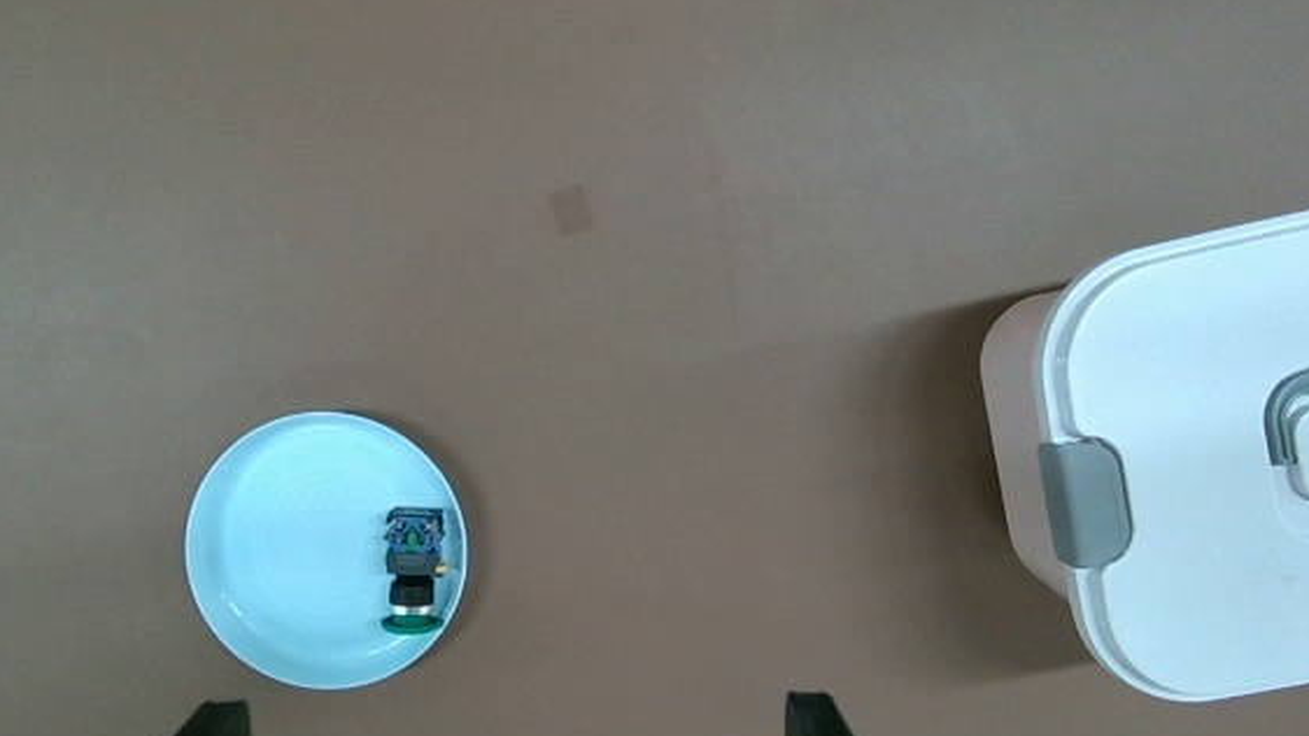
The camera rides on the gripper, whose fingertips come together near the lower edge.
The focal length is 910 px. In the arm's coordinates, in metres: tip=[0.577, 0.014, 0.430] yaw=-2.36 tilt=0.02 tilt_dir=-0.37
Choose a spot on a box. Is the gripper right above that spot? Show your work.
Box: pixel (1203, 457)
Spot straight below the gripper: (570, 418)
Offset right in the picture ≈ 0.318 m
Offset up in the picture ≈ -0.007 m
Picture right, in the arm's axes = (cos(yaw), sin(yaw)) = (cos(-2.36), sin(-2.36)) = (-0.710, -0.704)
Picture up, in the arm's axes = (-sin(yaw), cos(yaw)) = (0.704, -0.710)
Move = offset right × picture right + offset up × picture up = 0.318 × (-0.710, -0.704) + (-0.007) × (0.704, -0.710) = (-0.231, -0.219) m
Target = tip + move = (0.577, 0.014) + (-0.231, -0.219) = (0.346, -0.205) m
Length of the move = √((-0.231)² + (-0.219)²) = 0.318 m
Lined up (within 0.02 m)? 0.318 ≥ 0.02, so no
